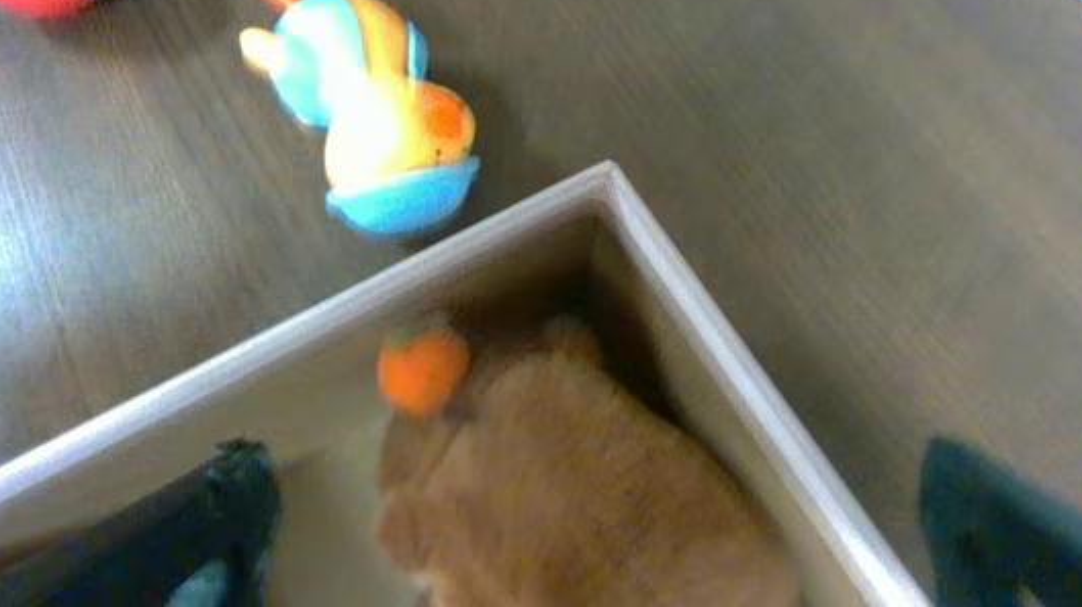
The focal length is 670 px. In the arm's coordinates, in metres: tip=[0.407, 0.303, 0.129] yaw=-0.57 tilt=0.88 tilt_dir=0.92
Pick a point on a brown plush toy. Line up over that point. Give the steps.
Brown plush toy: pixel (561, 505)
Going straight down, the gripper lands at: (552, 507)
Error right in the picture ≈ 0.002 m
Error up in the picture ≈ 0.001 m
Picture right, in the arm's axes = (cos(yaw), sin(yaw)) = (cos(-0.57), sin(-0.57)) = (0.842, -0.540)
Picture up, in the arm's axes = (-sin(yaw), cos(yaw)) = (0.540, 0.842)
Move = error right × picture right + error up × picture up = 0.002 × (0.842, -0.540) + 0.001 × (0.540, 0.842) = (0.002, 0.000) m
Goal = tip + move = (0.407, 0.303) + (0.002, 0.000) = (0.409, 0.303) m
Length of the move = √(0.002² + 0.000²) = 0.002 m
Already lined up (within 0.02 m)? 0.002 < 0.02, so yes
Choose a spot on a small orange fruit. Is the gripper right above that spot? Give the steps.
Small orange fruit: pixel (426, 352)
Going straight down, the gripper lands at: (552, 507)
Error right in the picture ≈ -0.033 m
Error up in the picture ≈ 0.037 m
Picture right, in the arm's axes = (cos(yaw), sin(yaw)) = (cos(-0.57), sin(-0.57)) = (0.842, -0.540)
Picture up, in the arm's axes = (-sin(yaw), cos(yaw)) = (0.540, 0.842)
Move = error right × picture right + error up × picture up = -0.033 × (0.842, -0.540) + 0.037 × (0.540, 0.842) = (-0.008, 0.049) m
Goal = tip + move = (0.407, 0.303) + (-0.008, 0.049) = (0.399, 0.352) m
Length of the move = √((-0.008)² + 0.049²) = 0.050 m
Lined up (within 0.02 m)? 0.050 ≥ 0.02, so no
